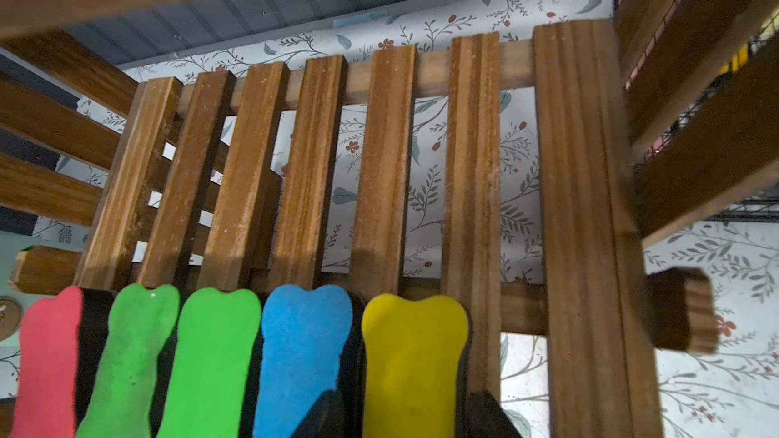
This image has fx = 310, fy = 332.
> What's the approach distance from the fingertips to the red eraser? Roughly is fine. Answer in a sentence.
Depth-wise, along the approach, the red eraser lies in front of the fingers by 2 cm.
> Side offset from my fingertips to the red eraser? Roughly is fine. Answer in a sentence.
Compared with the fingertips, the red eraser sits off to the side by 16 cm left.
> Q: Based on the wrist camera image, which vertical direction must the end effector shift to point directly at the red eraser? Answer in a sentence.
To face the red eraser head-on, the arm should shift in its camera frame down.
